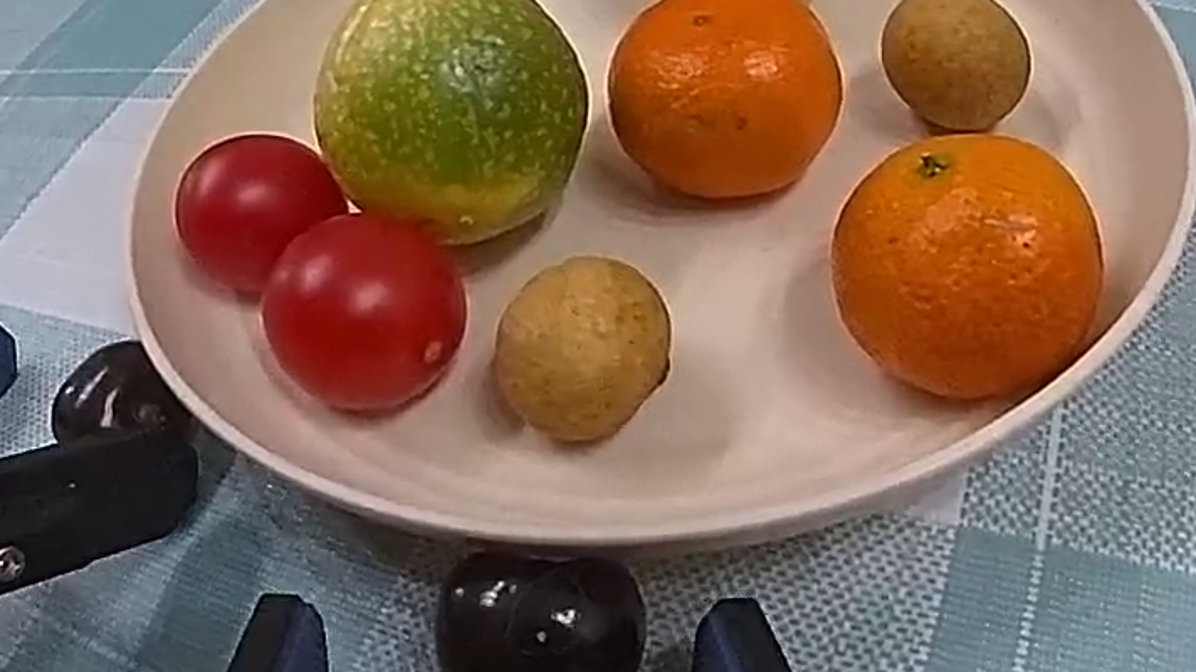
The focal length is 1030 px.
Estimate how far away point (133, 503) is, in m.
0.15
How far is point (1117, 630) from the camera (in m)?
0.12
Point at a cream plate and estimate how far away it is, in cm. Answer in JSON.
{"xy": [768, 434], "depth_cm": 15.0}
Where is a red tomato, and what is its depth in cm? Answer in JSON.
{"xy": [367, 298], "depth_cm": 15.5}
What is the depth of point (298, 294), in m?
0.16
